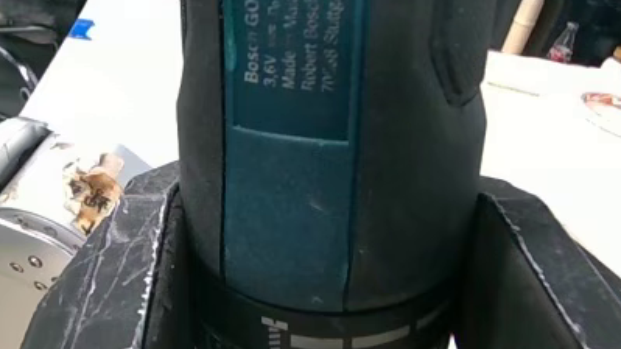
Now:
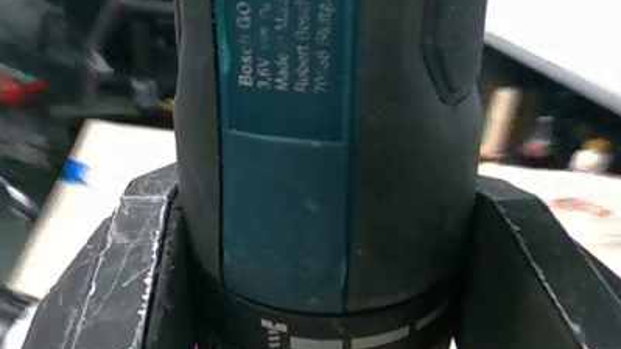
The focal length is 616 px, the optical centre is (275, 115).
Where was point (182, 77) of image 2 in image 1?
on the gripper
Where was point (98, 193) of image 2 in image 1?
[101, 50]
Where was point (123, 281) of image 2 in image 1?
on the gripper
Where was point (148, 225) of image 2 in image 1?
on the gripper
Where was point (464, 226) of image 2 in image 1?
on the gripper
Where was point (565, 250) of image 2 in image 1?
on the gripper
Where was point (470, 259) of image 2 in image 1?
on the gripper
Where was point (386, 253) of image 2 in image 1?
on the gripper
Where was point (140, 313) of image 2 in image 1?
on the gripper
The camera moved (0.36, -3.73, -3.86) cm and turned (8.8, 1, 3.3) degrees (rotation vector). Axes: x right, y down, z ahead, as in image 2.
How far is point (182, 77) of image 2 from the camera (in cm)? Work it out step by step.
In image 1: it moves with the camera, so can't triangulate
Depth ≈ 6.7 cm
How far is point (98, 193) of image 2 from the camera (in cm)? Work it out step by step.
In image 1: (101, 50)
Lens distortion: small
With the camera's turn undone = (101, 50) rotated by (-8.8, -1, -3.3) degrees = (89, 155)
Shift in y = 155 - 193 = -38 px
Pixels from centre = 155 - 115 = 40 px
Depth = (focal length · move down - pixels from centre · move ahead) / shift = (616 · (-3.73) - 40 · (-3.86)) / (-38) = (-2297.68 - (-154.4)) / (-38) = -2143.28 / (-38) = 56.4 cm
